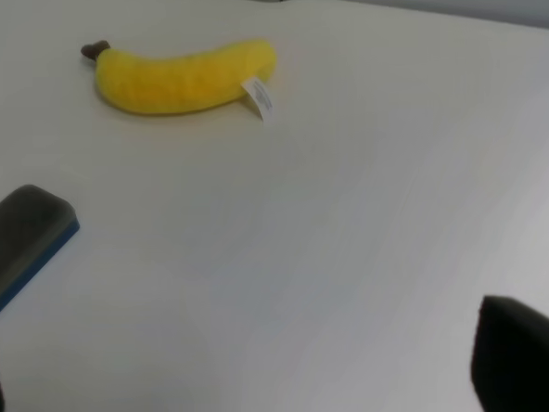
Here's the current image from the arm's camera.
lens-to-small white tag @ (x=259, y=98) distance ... 496 mm
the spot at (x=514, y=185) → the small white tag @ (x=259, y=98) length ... 221 mm
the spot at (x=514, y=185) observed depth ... 455 mm
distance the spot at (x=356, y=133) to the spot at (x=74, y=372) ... 288 mm
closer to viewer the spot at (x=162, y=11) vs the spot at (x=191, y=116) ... the spot at (x=191, y=116)
